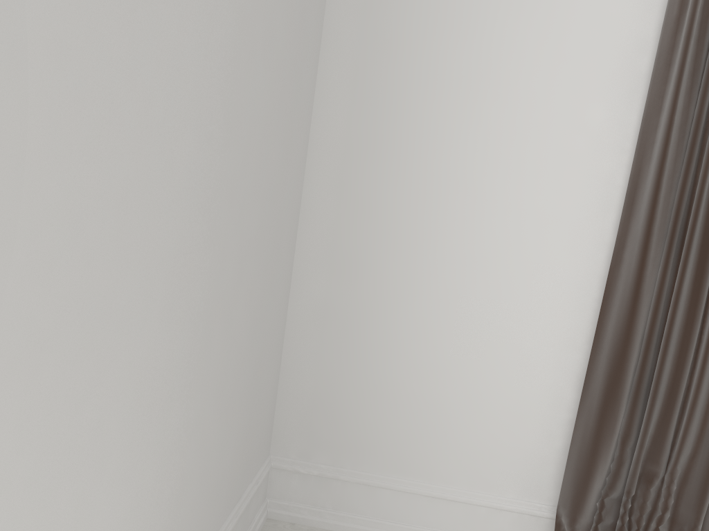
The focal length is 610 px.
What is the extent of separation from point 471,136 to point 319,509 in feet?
4.32

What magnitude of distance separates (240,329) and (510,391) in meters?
0.93

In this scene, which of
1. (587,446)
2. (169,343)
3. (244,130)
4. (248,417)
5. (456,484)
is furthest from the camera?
(456,484)

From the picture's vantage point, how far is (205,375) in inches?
50.9

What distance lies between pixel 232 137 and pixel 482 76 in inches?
38.1

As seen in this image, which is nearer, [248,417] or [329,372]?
[248,417]

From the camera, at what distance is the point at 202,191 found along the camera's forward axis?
3.68 feet

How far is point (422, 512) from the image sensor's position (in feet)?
6.63

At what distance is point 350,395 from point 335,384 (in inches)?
2.5

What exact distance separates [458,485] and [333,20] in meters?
1.55

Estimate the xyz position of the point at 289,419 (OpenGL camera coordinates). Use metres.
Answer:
(-0.22, -0.52, -2.05)

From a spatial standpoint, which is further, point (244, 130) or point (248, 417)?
point (248, 417)

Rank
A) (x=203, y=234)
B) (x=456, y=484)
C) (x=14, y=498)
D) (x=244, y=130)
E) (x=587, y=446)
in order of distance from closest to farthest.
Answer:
(x=14, y=498)
(x=203, y=234)
(x=244, y=130)
(x=587, y=446)
(x=456, y=484)

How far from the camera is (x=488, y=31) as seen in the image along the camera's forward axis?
1.88m

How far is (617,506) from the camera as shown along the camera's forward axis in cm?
187

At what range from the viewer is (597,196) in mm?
1880

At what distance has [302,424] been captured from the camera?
2050 millimetres

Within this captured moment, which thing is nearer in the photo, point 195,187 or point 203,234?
point 195,187

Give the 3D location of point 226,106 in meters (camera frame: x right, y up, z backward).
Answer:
(-0.25, 0.31, -1.18)

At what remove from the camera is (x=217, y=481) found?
1.49 meters

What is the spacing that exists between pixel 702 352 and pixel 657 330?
0.43 feet

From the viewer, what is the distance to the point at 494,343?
6.41 ft

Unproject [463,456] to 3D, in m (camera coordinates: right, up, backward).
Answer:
(0.35, -0.62, -1.99)
